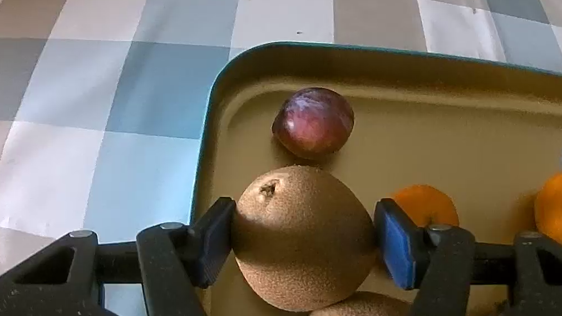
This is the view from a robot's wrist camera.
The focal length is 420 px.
**Question:** For the log: distance between the brown kiwi seen at (304, 243) and the gold tray seen at (473, 130)?
a: 83 mm
b: 158 mm
c: 44 mm
**Answer:** b

**Question:** Would the plum seen at (316, 120) make it through a 70 mm-wide passage?
a: No
b: Yes
**Answer:** b

**Question:** Measure the width of the brown kiwi seen at (304, 243) from the image.
a: 6 mm
b: 47 mm
c: 12 mm
d: 23 mm
**Answer:** b

**Question:** camera to the brown kiwi seen at (304, 243) distance pls
a: 214 mm
b: 126 mm
**Answer:** b

**Question:** Which is further into the scene, the gold tray seen at (473, 130) or the plum seen at (316, 120)?
a: the gold tray
b: the plum
**Answer:** a

